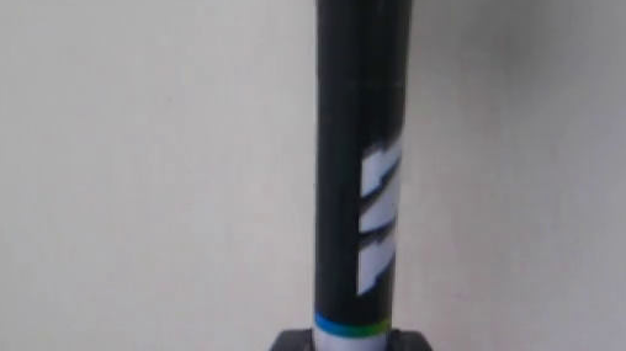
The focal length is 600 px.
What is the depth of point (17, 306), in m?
0.233
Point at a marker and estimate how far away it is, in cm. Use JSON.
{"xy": [365, 132], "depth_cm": 8.5}
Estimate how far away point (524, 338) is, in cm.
15.9
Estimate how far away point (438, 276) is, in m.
0.164
